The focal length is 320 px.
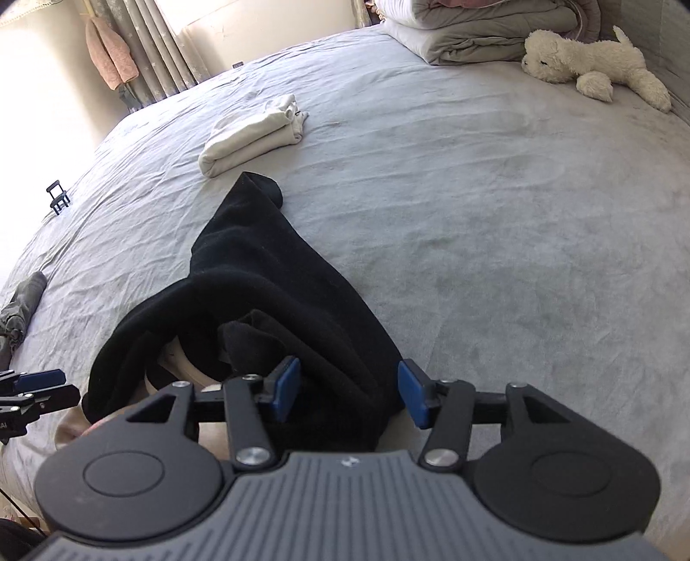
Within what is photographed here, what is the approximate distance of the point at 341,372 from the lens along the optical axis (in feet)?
0.529

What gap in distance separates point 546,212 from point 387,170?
0.189 m

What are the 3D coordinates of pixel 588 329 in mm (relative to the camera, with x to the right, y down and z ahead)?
(179, 32, 188)

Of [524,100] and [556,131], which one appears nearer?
[556,131]

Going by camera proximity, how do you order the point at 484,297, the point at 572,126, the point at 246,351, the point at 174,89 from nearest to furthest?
1. the point at 246,351
2. the point at 484,297
3. the point at 572,126
4. the point at 174,89

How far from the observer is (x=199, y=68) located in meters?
1.876

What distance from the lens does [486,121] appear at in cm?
38.4

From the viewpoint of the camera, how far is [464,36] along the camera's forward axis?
514 millimetres

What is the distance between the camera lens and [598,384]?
163mm

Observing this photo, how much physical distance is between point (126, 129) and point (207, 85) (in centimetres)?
47.4

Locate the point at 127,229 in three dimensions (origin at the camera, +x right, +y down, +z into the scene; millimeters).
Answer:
(-393, -102, 470)

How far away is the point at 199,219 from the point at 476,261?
1.169ft

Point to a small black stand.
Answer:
(58,195)

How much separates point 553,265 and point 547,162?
0.168 meters

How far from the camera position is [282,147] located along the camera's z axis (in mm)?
473

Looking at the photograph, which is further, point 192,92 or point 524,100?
point 192,92

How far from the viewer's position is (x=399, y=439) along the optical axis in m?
0.169

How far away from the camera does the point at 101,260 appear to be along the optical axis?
43.9 cm

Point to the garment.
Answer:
(276, 294)
